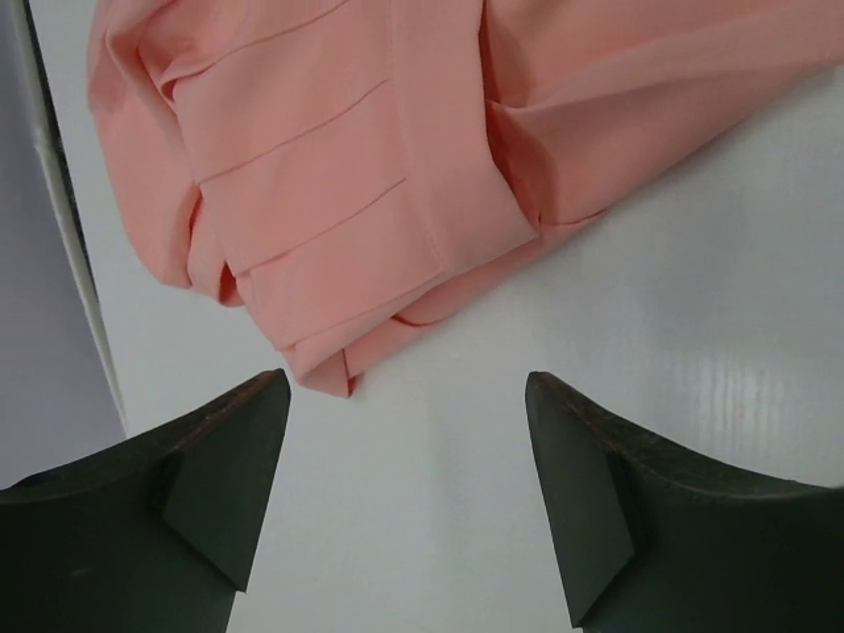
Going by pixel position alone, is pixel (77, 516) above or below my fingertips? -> below
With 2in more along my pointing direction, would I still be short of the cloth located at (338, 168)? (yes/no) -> yes
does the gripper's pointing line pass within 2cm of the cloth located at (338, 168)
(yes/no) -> no
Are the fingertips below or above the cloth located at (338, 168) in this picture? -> below
